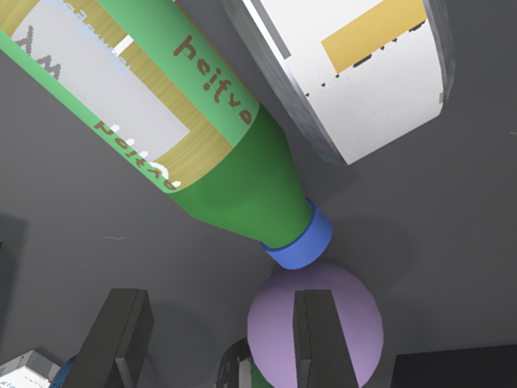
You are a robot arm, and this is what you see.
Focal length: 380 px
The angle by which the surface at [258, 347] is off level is 63 deg.
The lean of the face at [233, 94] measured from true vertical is 28 deg.
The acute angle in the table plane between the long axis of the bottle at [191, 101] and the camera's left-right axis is 51 deg.
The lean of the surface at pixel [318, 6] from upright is 77 deg.
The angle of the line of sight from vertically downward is 33 deg.
